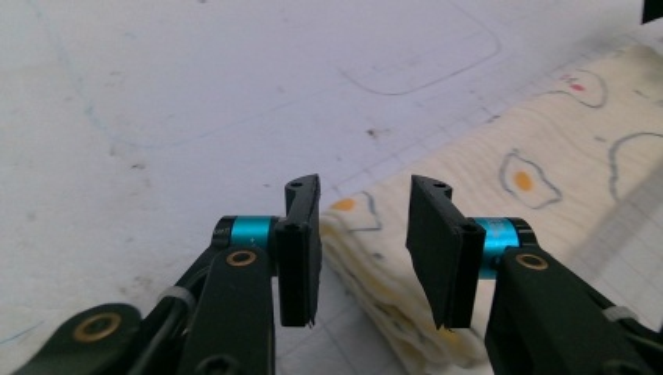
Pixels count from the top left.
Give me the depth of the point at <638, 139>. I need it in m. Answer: Roughly 0.193 m
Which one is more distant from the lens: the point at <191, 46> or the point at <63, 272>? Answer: The point at <191, 46>
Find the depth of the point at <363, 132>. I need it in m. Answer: Roughly 0.184 m
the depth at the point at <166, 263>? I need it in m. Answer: Roughly 0.129 m
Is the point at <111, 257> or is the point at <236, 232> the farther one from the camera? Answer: The point at <111, 257>
